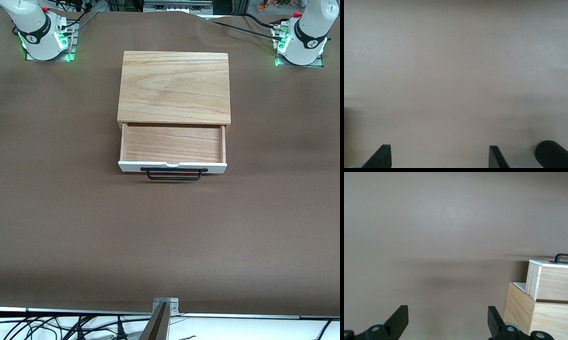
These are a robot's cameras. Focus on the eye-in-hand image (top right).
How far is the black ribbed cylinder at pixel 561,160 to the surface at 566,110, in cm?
17.7 centimeters
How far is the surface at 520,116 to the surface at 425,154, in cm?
36.2 centimeters
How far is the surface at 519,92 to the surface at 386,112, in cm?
46.2 centimeters
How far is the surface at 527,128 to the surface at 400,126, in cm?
44.8 centimeters
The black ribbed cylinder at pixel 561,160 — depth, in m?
0.495 meters
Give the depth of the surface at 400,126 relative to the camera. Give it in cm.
57.4 centimeters
